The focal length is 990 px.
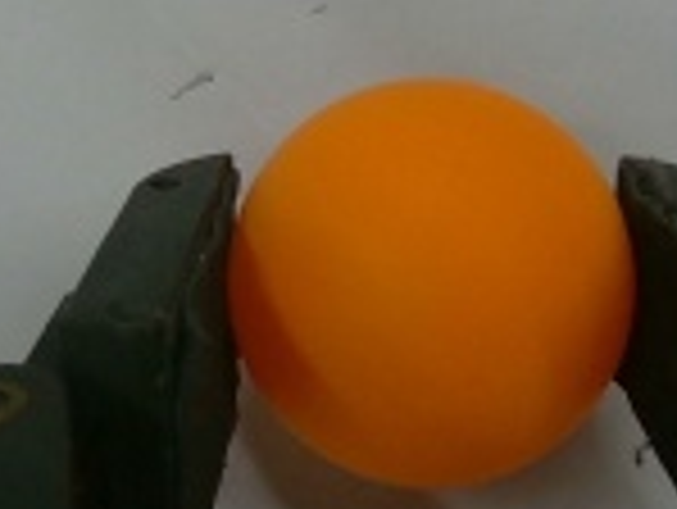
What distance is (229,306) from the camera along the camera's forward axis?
0.087m

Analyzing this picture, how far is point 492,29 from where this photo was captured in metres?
0.128

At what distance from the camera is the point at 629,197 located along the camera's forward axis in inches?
3.54

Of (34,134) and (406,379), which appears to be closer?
(406,379)

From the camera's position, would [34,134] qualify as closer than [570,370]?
No

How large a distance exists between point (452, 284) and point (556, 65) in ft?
0.200

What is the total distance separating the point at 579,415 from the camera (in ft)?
0.276

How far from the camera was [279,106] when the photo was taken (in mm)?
124

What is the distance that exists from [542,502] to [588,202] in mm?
45

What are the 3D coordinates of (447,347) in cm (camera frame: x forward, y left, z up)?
(7.7, -0.8, -0.7)

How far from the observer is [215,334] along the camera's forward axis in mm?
82

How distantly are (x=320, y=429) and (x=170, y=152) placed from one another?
0.169 ft

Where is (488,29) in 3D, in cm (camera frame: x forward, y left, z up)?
(12.8, -2.0, 3.0)

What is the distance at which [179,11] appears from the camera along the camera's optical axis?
12.6 centimetres

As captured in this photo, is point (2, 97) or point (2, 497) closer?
point (2, 497)

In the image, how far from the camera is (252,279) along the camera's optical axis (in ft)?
0.271
